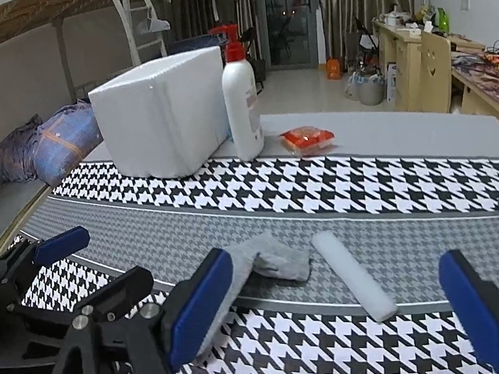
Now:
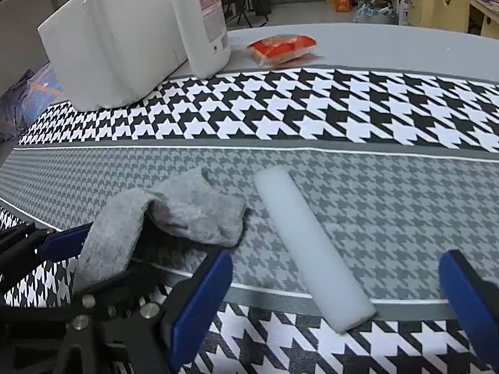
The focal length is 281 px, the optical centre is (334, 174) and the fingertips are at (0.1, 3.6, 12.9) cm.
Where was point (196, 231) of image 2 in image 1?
[284, 272]
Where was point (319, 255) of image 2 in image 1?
[362, 281]
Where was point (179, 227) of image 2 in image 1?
[271, 270]
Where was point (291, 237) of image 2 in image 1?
[342, 273]
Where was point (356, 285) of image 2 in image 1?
[385, 295]
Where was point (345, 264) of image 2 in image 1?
[378, 286]
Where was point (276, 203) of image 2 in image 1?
[329, 254]
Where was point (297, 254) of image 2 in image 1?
[348, 282]
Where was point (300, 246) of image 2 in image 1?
[349, 277]
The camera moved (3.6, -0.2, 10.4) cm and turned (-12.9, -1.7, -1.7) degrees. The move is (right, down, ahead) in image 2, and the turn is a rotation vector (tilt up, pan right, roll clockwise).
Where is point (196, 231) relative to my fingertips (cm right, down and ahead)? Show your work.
Match in image 1: (284, 272)
Lens distortion: too large to triangulate
Depth ~ 13.4 cm
Right of the camera ~ -7.3 cm
Down from the camera ~ 3.0 cm
Offset = (right, down, depth) - fingertips = (-7.3, 3.0, 13.4) - (0.1, 3.6, 12.9) = (-7.4, -0.6, 0.5) cm
Between the fingers? no
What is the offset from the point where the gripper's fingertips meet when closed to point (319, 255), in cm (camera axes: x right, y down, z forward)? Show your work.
Match in image 1: (362, 281)
Lens distortion: small
Without the rotation = (362, 281) rotated by (12.9, 1.7, 1.7) degrees = (367, 214)
Parallax in x = 367 - 319 = 48 px
Pixels from centre = 367 - 334 = 33 px
Depth = (focal length * move right - pixels from centre * move ahead) / parallax = (281 * 3.6 - 33 * 10.4) / 48 = (1011.6 - 343.2) / 48 = 668.4 / 48 = 13.9 cm
Right of the camera = (x - centre x) * depth / focal length = (319 - 334) * 13.9 / 281 = -0.7 cm
Down from the camera = (y - centre y) * depth / focal length = (255 - 174) * 13.9 / 281 = 4.0 cm
Offset = (right, down, depth) - fingertips = (-0.7, 4.0, 13.9) - (0.1, 3.6, 12.9) = (-0.8, 0.4, 1.0) cm
Between the fingers? maybe
